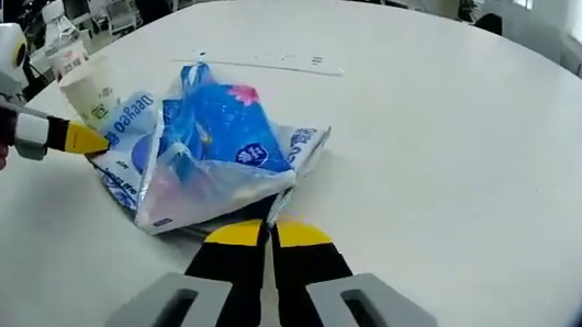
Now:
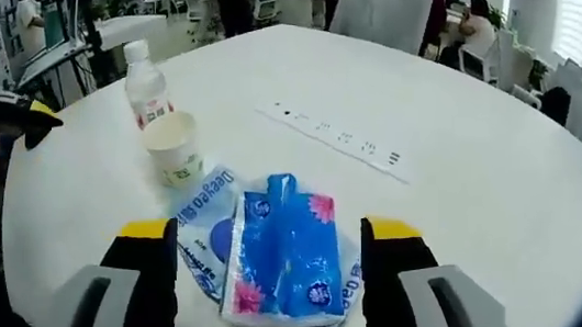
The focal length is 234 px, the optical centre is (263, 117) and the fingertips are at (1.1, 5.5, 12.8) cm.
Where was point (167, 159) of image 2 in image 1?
[83, 99]
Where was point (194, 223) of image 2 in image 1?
[117, 148]
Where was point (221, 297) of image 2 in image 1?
[138, 205]
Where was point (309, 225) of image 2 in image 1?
[230, 107]
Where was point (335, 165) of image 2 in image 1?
[256, 75]
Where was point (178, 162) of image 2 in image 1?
[93, 98]
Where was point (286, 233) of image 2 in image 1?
[200, 106]
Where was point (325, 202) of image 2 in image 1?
[247, 90]
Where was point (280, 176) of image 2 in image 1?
[191, 66]
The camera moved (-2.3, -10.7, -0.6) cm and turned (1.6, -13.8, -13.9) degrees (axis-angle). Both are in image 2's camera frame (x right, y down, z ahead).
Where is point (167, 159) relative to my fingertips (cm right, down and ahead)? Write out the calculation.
In image 1: (83, 99)
Lens distortion: too large to triangulate
Estimated depth ≈ 24.0 cm
Right of the camera ≈ -10.7 cm
Down from the camera ≈ 4.6 cm
From the fingertips = (right, down, depth) − fingertips = (-10.7, 4.6, 24.0) − (1.1, 5.5, 12.8) = (-11.8, -0.9, 11.2) cm
Would closing now pinch that exact spot? no
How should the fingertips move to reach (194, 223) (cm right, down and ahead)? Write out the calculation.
In image 1: (117, 148)
Lens distortion: too large to triangulate
Estimated depth ≈ 22.9 cm
Right of the camera ≈ -7.6 cm
Down from the camera ≈ 11.6 cm
From the fingertips = (right, down, depth) − fingertips = (-7.6, 11.6, 22.9) − (1.1, 5.5, 12.8) = (-8.7, 6.1, 10.1) cm
Would closing now pinch that exact spot? no
